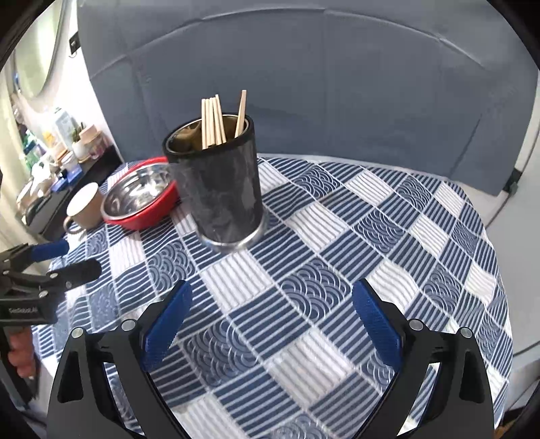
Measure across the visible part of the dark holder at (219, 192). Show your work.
Actual size ≈ 9.5 cm
Edges: (179, 191), (259, 177)
Size in the image = √((259 − 179)² + (191 − 177)²) = 81 px
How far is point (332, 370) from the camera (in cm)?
18.3
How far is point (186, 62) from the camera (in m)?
0.283
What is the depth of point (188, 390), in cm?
17.2
